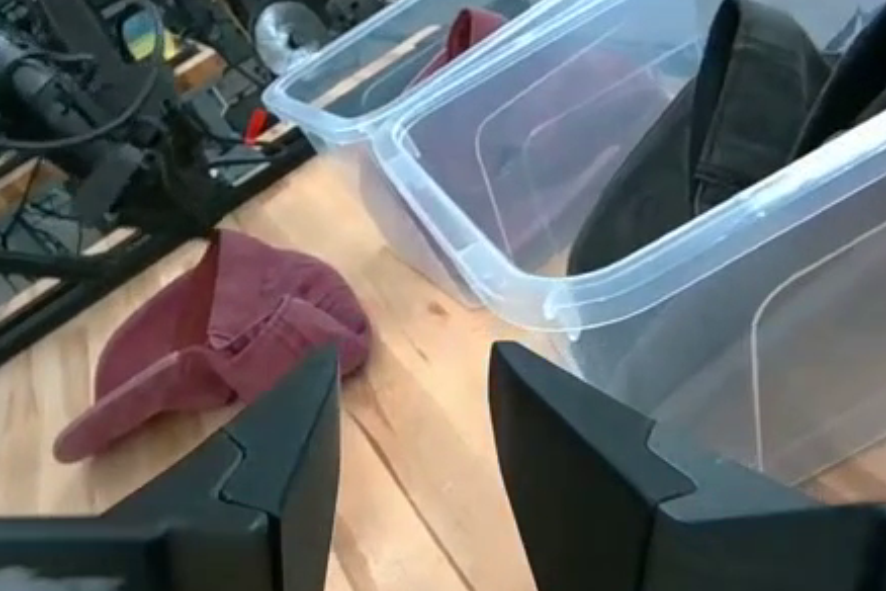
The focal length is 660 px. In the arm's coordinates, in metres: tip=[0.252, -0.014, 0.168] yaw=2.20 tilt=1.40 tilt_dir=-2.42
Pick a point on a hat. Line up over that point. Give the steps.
Hat: at (231, 343)
Where the gripper would land: below the image
Offset right in the image: about -0.181 m
Offset up in the image: about 0.257 m
Image right, in the arm's axes = (cos(yaw), sin(yaw)) = (cos(2.20), sin(2.20)) = (-0.589, 0.808)
Image up, in the arm's axes = (-sin(yaw), cos(yaw)) = (-0.808, -0.589)
Move = offset right * image right + offset up * image up = -0.181 * (-0.589, 0.808) + 0.257 * (-0.808, -0.589) = (-0.101, -0.298) m
New position = tip + move = (0.252, -0.014) + (-0.101, -0.298) = (0.151, -0.312) m
Distance to move = sqrt((-0.101)^2 + (-0.298)^2) = 0.315 m
Lined up to begin with (within 0.02 m)? 0.315 >= 0.02, so no
